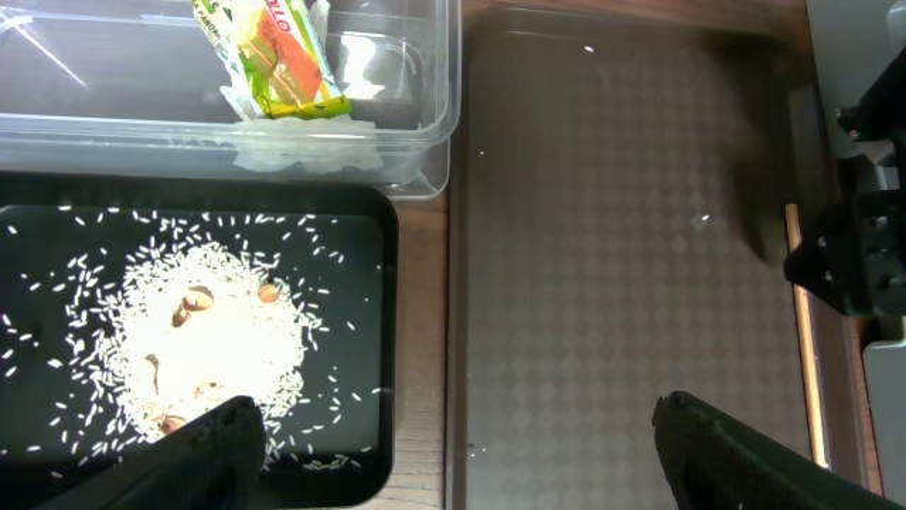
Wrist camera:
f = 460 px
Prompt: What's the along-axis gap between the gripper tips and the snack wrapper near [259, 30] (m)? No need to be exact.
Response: Approximately 0.21 m.

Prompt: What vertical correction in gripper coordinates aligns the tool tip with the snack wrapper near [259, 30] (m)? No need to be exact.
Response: Up by 0.07 m.

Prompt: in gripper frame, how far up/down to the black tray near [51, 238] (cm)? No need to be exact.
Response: Down by 5 cm.

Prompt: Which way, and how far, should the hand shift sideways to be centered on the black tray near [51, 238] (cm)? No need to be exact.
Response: Left by 26 cm.

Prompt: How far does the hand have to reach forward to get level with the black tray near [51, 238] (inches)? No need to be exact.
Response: Approximately 8 in.

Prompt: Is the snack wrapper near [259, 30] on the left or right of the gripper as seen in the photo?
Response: Left.

